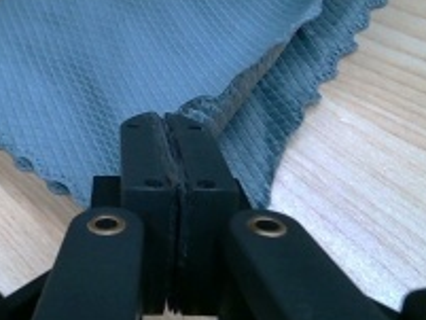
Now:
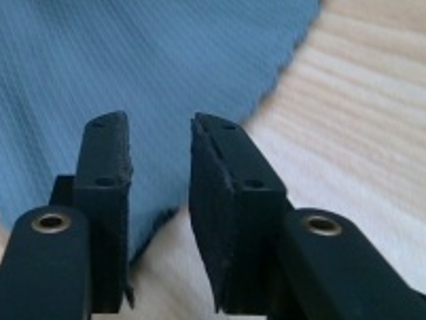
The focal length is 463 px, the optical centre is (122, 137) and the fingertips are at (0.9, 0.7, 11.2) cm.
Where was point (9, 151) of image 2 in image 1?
[80, 133]
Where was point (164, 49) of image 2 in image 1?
[241, 31]
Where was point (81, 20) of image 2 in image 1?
[153, 1]
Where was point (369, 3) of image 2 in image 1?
out of view
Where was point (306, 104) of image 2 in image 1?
[403, 93]
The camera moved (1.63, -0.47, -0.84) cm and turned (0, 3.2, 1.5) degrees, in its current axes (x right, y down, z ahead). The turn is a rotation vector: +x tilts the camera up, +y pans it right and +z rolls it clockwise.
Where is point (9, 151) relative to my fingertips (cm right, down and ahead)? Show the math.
Same point in image 1: (80, 133)
Lens distortion: small
With the camera's turn undone = (80, 133) rotated by (0, -3.2, -1.5) degrees = (54, 134)
Disparity in x = 54 - 9 = 45 px
Pixels from centre = 54 - 122 = -68 px
Depth = (focal length × move right - pixels from centre × move ahead) / disparity = (463 × 1.63 - (-68) × (-0.84)) / 45 = (754.69 - 57.12) / 45 = 697.57 / 45 = 15.5 cm
Right of the camera = (x - centre x) × depth / focal length = (9 - 122) × 15.5 / 463 = -3.8 cm
Down from the camera = (y - centre y) × depth / focal length = (151 - 137) × 15.5 / 463 = 0.5 cm
From the fingertips = (right, down, depth) - fingertips = (-3.8, 0.5, 15.5) - (0.9, 0.7, 11.2) = (-4.7, -0.2, 4.3) cm
Would the fingertips close on that exact spot? no
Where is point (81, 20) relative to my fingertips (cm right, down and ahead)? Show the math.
Same point in image 1: (153, 1)
Lens distortion: small
With the camera's turn undone = (153, 1) rotated by (0, -3.2, -1.5) degrees = (124, 1)
Disparity in x = 124 - 81 = 43 px
Pixels from centre = 124 - 122 = 2 px
Depth = (focal length × move right - pixels from centre × move ahead) / disparity = (463 × 1.63 - 2 × (-0.84)) / 43 = (754.69 - (-1.68)) / 43 = 756.37 / 43 = 17.6 cm
Right of the camera = (x - centre x) × depth / focal length = (81 - 122) × 17.6 / 463 = -1.6 cm
Down from the camera = (y - centre y) × depth / focal length = (20 - 137) × 17.6 / 463 = -4.4 cm
From the fingertips = (right, down, depth) - fingertips = (-1.6, -4.4, 17.6) - (0.9, 0.7, 11.2) = (-2.5, -5.1, 6.4) cm
Would the fingertips close on that exact spot? no
